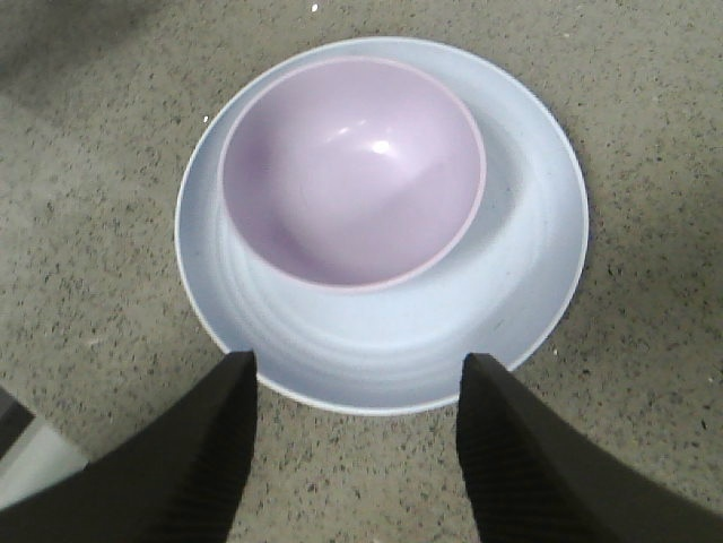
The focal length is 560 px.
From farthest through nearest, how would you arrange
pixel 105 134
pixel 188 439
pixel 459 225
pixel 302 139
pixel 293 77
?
1. pixel 105 134
2. pixel 302 139
3. pixel 293 77
4. pixel 459 225
5. pixel 188 439

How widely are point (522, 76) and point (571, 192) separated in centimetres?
10.2

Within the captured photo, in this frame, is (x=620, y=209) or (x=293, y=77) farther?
(x=620, y=209)

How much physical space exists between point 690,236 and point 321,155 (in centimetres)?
22.0

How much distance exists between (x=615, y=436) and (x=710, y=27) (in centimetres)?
28.1

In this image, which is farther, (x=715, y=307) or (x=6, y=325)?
(x=6, y=325)

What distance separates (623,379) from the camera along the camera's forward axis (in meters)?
0.296

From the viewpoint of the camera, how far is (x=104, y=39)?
402 millimetres

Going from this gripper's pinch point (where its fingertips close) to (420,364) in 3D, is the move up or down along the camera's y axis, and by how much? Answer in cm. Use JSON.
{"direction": "down", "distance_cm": 2.9}

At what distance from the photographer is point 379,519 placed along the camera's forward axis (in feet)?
0.919

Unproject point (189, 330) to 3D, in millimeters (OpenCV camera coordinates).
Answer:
(-99, 45, 321)

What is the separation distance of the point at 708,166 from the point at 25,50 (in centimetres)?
46.5

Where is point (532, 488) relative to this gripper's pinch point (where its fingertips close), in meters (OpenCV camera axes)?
(0.024, 0.003, -0.042)

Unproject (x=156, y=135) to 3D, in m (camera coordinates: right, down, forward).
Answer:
(-0.135, -0.077, 0.369)

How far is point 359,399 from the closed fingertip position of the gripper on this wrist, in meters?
0.161

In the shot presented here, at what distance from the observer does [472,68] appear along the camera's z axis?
1.107 feet

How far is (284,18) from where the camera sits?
0.399 m

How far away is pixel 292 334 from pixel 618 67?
272 mm

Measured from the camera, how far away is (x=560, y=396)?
295 millimetres

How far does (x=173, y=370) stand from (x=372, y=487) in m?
0.126

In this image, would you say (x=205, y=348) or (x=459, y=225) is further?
(x=205, y=348)

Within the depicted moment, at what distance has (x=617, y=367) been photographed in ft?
0.978

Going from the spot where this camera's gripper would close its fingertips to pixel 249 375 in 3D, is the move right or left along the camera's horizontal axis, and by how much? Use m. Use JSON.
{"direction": "left", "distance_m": 0.022}

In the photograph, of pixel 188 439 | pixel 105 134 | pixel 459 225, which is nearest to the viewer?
pixel 188 439

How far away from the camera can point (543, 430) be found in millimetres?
86

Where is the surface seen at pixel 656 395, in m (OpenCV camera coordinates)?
(0.154, 0.075, 0.292)

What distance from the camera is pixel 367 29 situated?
39.1cm
